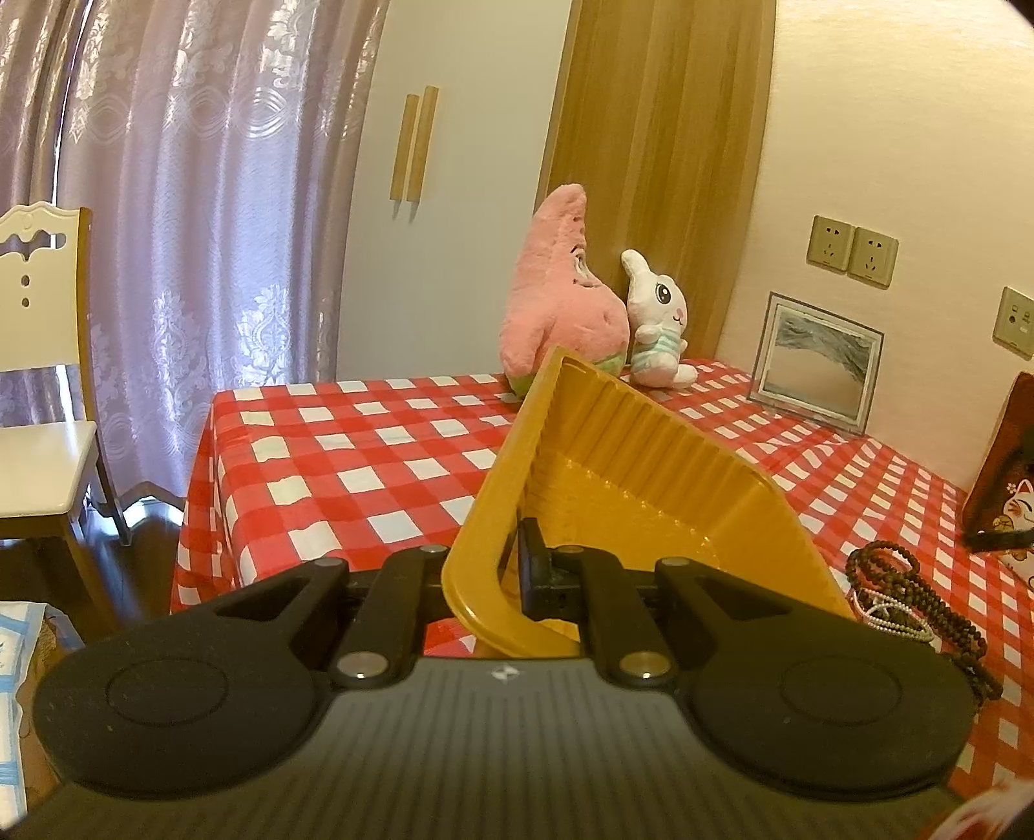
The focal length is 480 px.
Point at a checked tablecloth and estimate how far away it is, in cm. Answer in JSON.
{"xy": [362, 466], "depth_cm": 35.4}
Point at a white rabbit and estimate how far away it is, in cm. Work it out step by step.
Pixel: (656, 324)
Edge pixels: (655, 273), (664, 388)
Apparent size = √((664 − 655)² + (388 − 273)²) = 115 px
Physical size ≈ 16.0 cm
Depth = focal length × physical size / apparent size = 480 × 16.0 / 115 = 66.8 cm
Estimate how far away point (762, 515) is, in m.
0.303
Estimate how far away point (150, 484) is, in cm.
115.3
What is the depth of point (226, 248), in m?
1.059
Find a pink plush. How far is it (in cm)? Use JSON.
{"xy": [563, 291], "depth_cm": 49.6}
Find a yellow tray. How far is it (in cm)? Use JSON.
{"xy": [647, 492], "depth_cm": 34.6}
